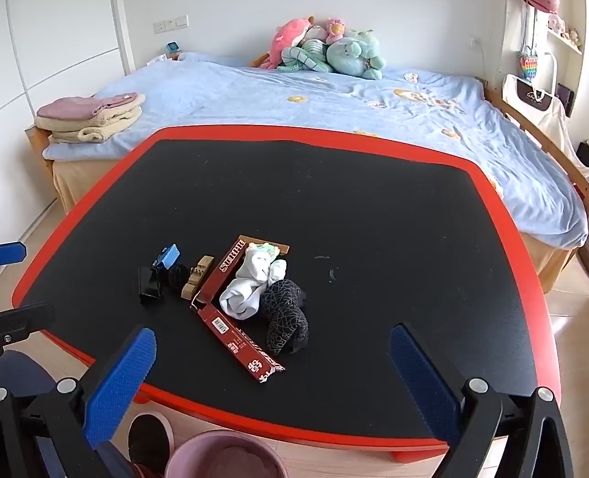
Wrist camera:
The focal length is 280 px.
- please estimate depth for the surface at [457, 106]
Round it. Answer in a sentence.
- It's 40 inches away.
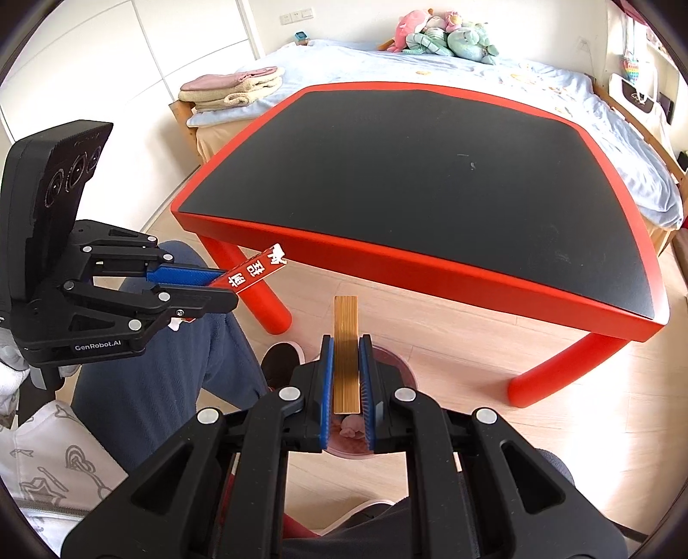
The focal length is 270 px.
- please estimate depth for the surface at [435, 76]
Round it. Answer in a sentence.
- It's 27 inches away.
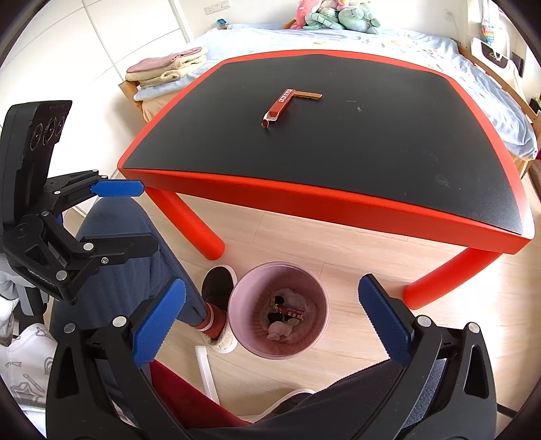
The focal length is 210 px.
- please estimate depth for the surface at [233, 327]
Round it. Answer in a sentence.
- It's 15 inches away.
